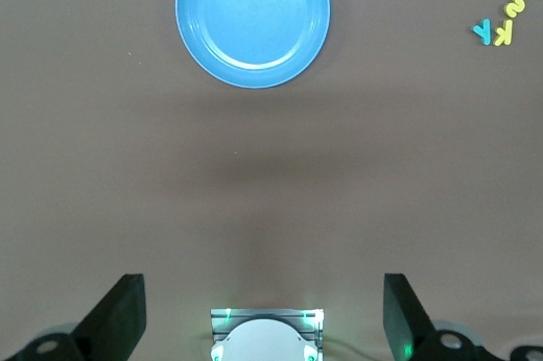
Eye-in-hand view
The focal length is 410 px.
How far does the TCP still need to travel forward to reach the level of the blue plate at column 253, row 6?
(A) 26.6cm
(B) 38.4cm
(B) 38.4cm

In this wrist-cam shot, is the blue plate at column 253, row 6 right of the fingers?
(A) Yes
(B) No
(B) No

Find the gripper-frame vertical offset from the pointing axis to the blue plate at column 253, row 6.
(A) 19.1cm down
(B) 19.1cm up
(B) 19.1cm up

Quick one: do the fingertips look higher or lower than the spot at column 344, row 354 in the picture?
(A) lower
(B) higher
(B) higher

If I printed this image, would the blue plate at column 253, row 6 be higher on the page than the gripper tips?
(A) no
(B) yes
(B) yes

